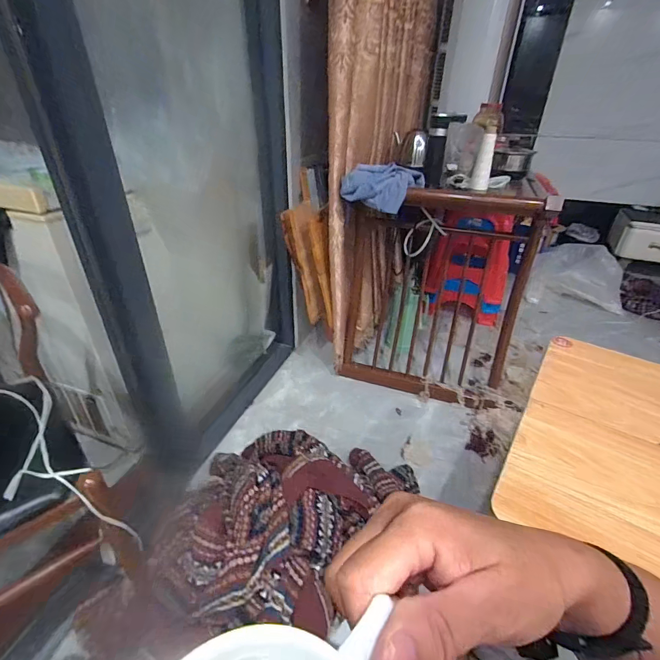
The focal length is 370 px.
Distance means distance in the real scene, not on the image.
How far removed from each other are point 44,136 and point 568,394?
98.7 cm

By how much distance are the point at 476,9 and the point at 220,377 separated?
68.20 inches

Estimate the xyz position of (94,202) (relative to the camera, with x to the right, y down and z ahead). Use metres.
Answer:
(-0.434, -0.234, 0.674)

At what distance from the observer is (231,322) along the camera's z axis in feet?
4.442

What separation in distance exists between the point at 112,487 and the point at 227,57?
1.252 metres

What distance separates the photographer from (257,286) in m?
1.333

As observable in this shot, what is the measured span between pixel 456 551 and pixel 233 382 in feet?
4.222

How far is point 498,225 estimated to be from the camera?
1369 millimetres

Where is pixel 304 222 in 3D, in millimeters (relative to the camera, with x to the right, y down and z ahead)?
(-77, -331, 1129)

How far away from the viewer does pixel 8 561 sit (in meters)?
0.841

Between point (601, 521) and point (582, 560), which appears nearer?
point (582, 560)

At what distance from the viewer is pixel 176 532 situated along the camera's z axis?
2.439 ft

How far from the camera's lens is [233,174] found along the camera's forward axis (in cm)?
115.1

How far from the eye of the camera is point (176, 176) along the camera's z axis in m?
1.014

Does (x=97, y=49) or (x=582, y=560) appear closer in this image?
(x=582, y=560)

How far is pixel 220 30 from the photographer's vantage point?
1007mm

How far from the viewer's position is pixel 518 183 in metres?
1.195

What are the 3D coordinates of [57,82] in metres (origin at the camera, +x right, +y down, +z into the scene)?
(-0.420, -0.381, 0.566)

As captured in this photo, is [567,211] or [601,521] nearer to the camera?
[601,521]

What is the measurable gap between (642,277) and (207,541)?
1829 millimetres

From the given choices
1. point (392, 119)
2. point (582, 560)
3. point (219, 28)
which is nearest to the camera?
point (582, 560)

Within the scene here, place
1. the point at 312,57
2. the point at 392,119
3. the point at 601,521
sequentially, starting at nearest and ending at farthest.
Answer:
the point at 601,521
the point at 312,57
the point at 392,119

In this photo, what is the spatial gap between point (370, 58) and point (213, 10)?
1.457 ft
